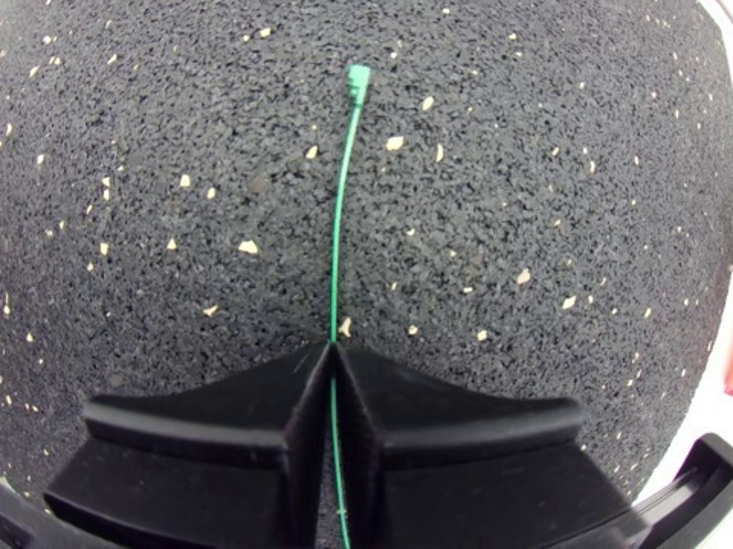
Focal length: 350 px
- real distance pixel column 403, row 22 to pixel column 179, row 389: 16.2cm
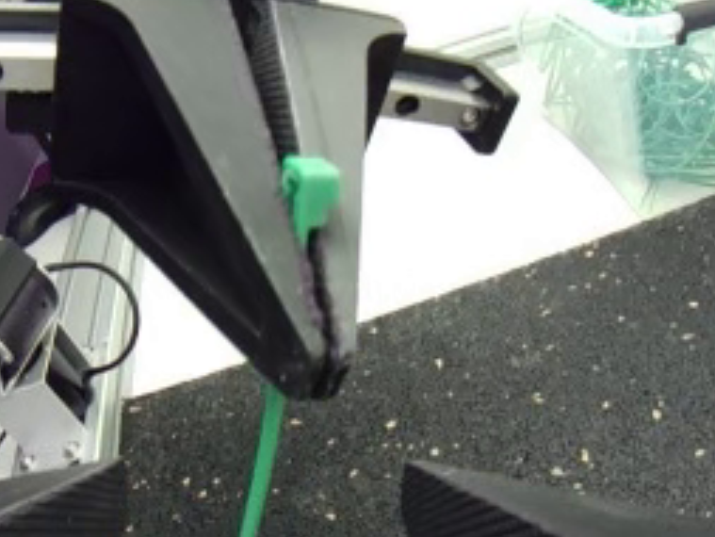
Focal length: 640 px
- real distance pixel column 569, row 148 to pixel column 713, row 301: 23.7cm
